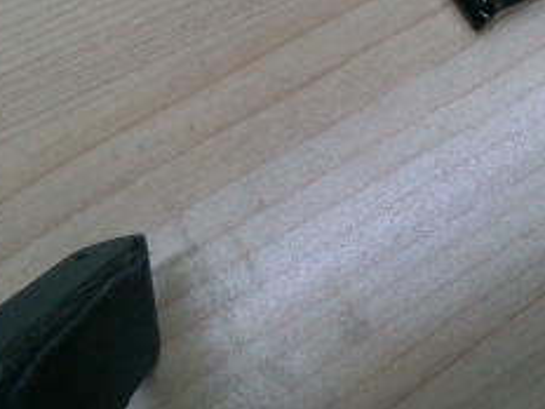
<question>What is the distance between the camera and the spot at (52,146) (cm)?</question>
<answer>About 11.8 cm.</answer>
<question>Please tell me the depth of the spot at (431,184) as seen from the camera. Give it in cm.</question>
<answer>About 10.2 cm.</answer>
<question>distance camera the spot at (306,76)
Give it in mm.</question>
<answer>About 113 mm.</answer>
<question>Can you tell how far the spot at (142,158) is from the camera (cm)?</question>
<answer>About 11.4 cm.</answer>
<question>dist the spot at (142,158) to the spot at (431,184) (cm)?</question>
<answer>About 6.1 cm.</answer>
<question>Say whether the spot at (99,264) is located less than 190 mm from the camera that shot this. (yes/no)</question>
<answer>Yes.</answer>
